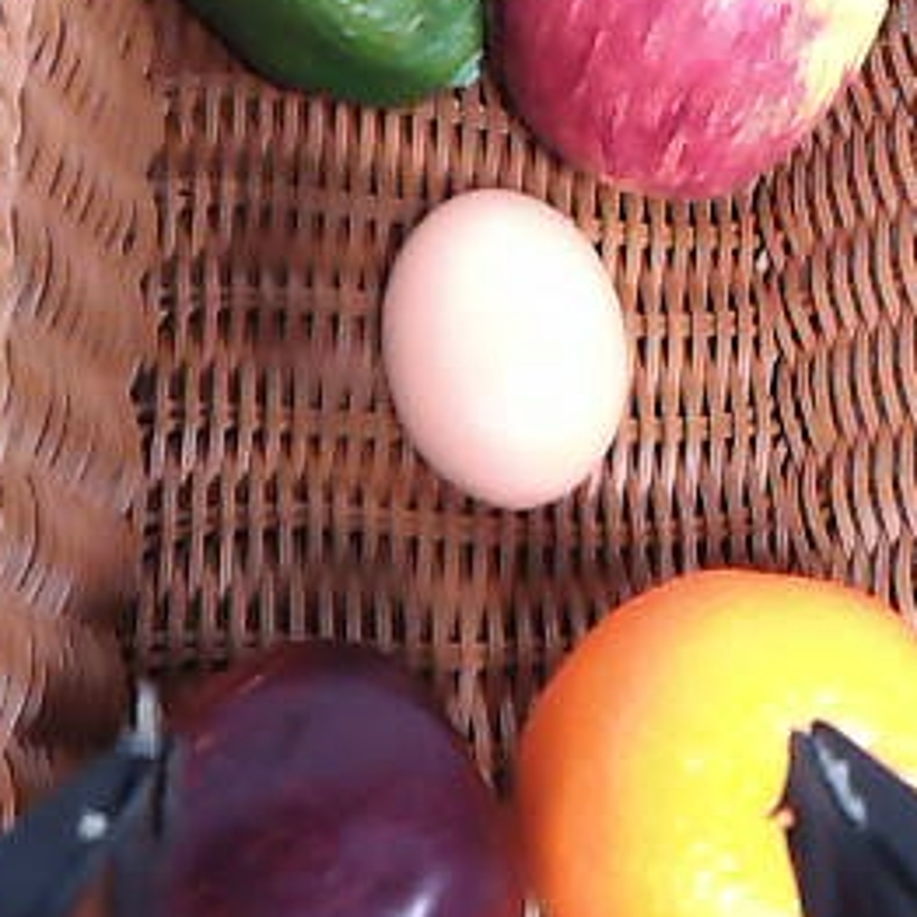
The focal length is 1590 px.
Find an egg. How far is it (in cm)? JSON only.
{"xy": [502, 309], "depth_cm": 27.7}
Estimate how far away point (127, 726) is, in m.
0.27
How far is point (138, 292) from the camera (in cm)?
29.5
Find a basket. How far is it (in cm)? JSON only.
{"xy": [166, 481], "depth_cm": 28.7}
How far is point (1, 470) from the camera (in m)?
0.23
